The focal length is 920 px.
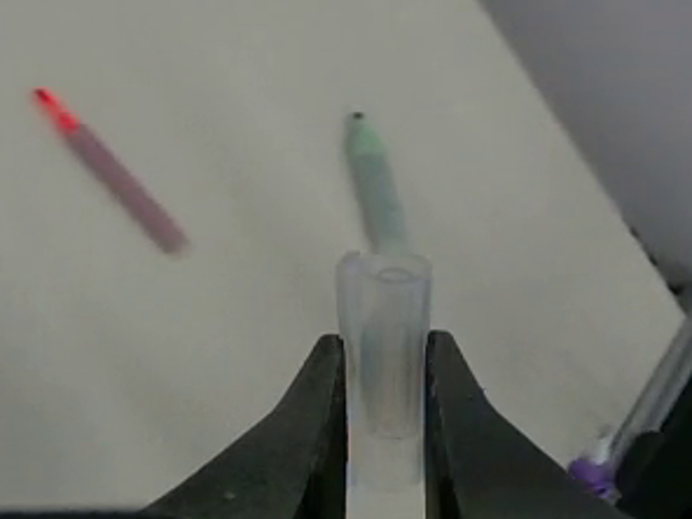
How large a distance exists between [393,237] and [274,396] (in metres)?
0.13

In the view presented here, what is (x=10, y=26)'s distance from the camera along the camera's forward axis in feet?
1.47

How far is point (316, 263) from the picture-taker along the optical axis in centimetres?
51.7

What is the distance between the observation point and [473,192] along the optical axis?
2.051 feet

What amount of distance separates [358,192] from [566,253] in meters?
0.20

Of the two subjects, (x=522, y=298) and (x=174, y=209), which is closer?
(x=174, y=209)

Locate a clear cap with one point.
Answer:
(382, 312)

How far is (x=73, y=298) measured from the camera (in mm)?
421

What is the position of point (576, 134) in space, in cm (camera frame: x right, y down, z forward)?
(20.3, -11.0, 79.5)

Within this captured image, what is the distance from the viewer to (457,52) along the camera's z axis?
2.202 feet

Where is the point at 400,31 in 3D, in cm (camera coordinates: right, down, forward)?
(3.9, -16.0, 63.9)

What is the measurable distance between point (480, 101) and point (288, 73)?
6.91 inches

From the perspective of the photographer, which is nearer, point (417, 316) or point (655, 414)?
point (417, 316)

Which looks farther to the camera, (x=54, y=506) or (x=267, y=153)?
(x=267, y=153)

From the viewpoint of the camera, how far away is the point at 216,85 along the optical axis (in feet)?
1.70

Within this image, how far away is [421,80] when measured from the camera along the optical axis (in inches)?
24.92

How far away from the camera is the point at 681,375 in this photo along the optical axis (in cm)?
70.4

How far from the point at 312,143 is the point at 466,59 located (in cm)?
18.7
